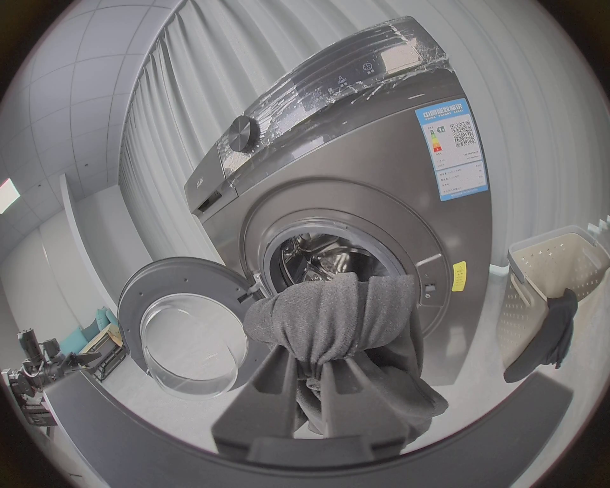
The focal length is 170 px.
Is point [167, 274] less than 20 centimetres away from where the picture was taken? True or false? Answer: false
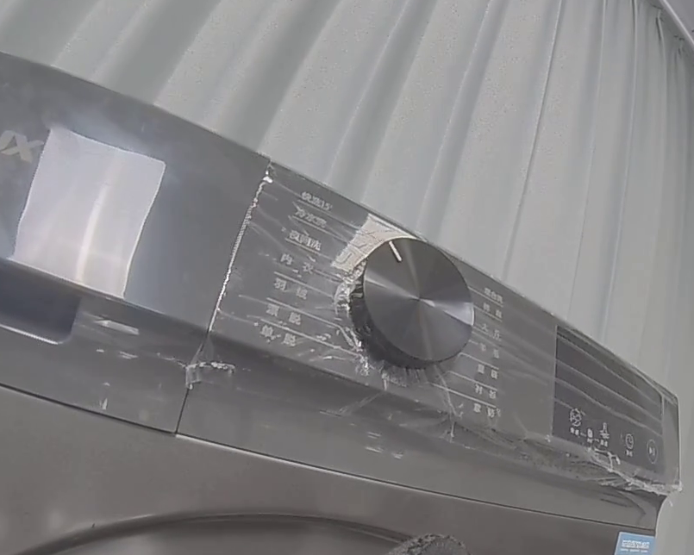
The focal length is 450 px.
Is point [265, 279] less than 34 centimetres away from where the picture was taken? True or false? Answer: true
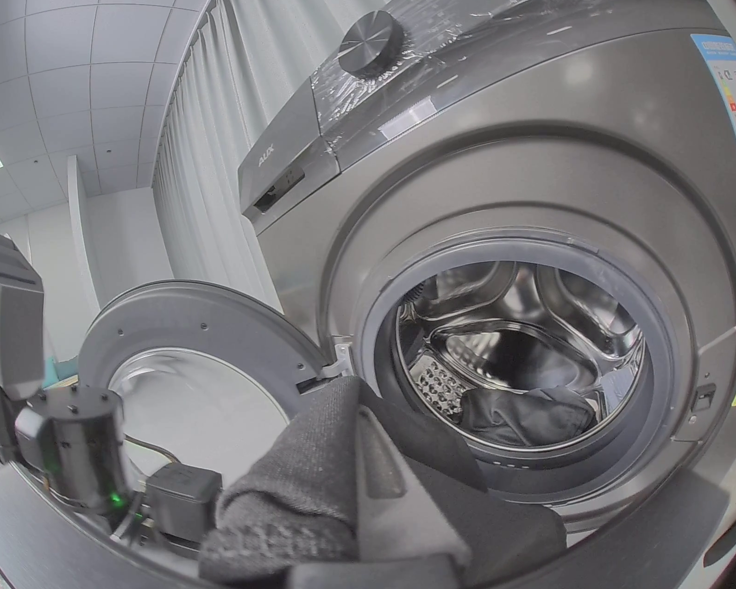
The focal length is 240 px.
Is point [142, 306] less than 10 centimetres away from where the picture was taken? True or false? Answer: false
